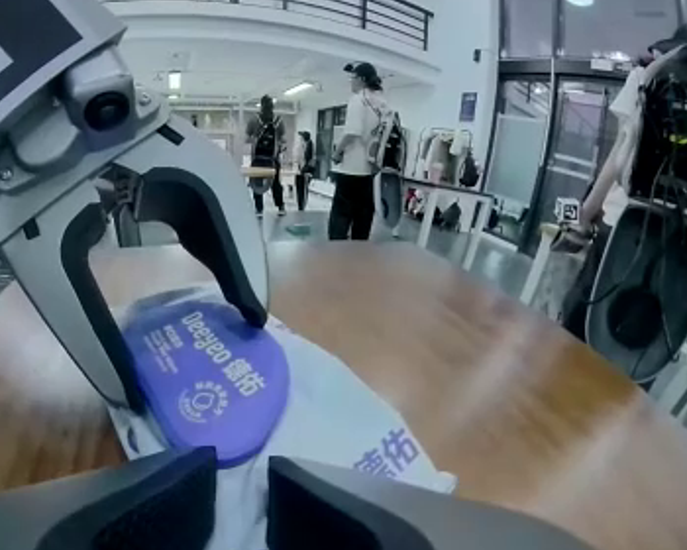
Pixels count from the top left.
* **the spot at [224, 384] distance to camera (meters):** 0.120
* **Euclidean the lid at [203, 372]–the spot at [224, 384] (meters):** 0.012
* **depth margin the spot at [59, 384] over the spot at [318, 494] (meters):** 0.040
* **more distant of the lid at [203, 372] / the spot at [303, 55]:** spot at [303, 55]
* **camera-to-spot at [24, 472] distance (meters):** 0.064
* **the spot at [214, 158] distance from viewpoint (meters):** 0.129
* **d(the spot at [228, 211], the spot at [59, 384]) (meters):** 0.143
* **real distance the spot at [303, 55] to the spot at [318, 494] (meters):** 4.440
